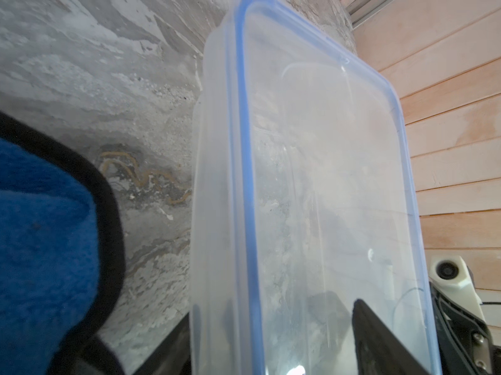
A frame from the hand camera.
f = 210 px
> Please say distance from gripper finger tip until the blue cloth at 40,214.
9.5 centimeters
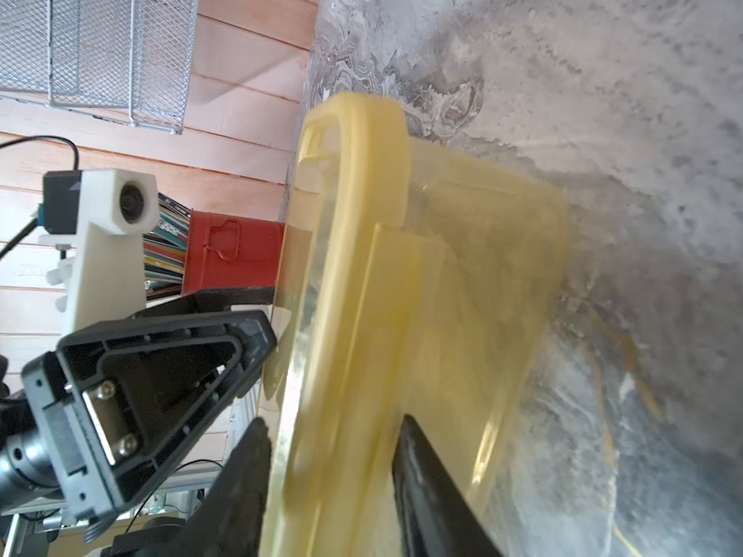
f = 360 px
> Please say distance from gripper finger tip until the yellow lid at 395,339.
3.7 centimeters
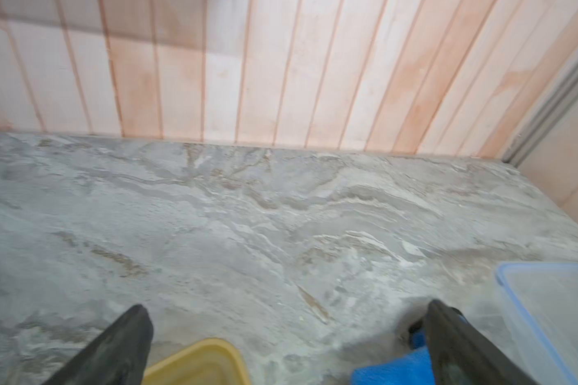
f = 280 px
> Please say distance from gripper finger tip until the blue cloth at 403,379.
21.7 centimeters
